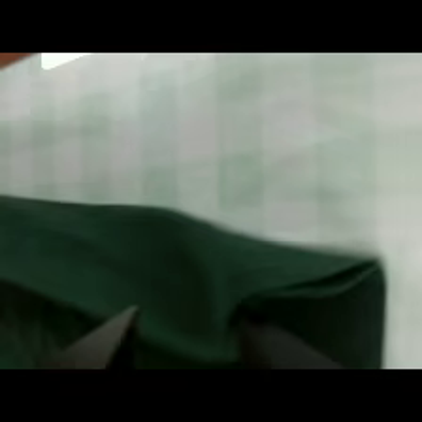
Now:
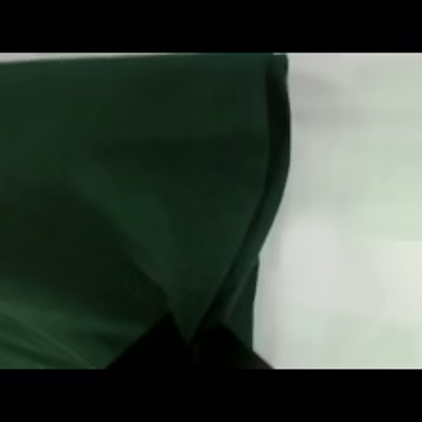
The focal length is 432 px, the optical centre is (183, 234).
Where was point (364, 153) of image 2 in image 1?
out of view
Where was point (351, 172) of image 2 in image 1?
out of view
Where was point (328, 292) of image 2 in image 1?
out of view
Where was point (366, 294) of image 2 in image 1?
out of view
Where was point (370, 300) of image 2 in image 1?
out of view
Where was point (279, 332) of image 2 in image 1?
out of view
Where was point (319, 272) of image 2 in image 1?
out of view
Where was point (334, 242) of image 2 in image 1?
out of view
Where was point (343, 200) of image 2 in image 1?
out of view
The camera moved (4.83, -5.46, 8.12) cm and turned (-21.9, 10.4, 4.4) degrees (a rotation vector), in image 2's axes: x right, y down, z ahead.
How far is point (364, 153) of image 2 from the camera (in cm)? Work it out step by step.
Match in image 1: out of view, so can't triangulate
Depth ≈ 17.5 cm
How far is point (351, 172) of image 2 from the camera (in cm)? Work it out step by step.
Match in image 1: out of view, so can't triangulate
Depth ≈ 17.9 cm
